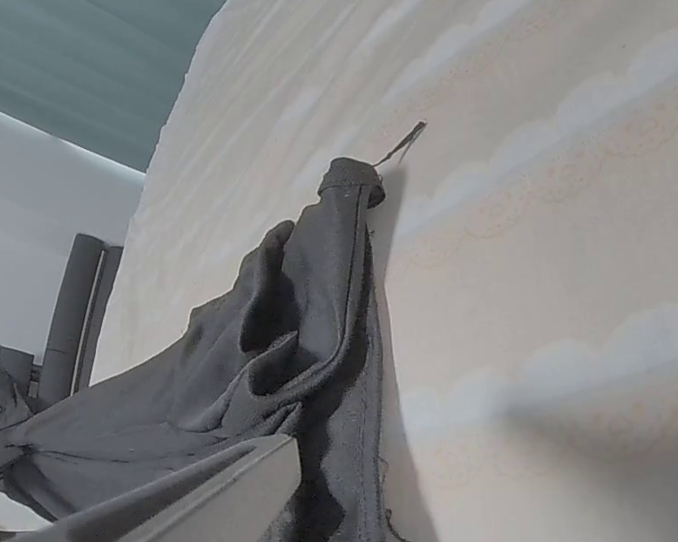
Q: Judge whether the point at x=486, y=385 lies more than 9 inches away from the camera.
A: no
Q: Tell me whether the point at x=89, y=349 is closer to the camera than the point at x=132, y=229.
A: no
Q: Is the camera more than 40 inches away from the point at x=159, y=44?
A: yes
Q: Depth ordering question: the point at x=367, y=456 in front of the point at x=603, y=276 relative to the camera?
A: no
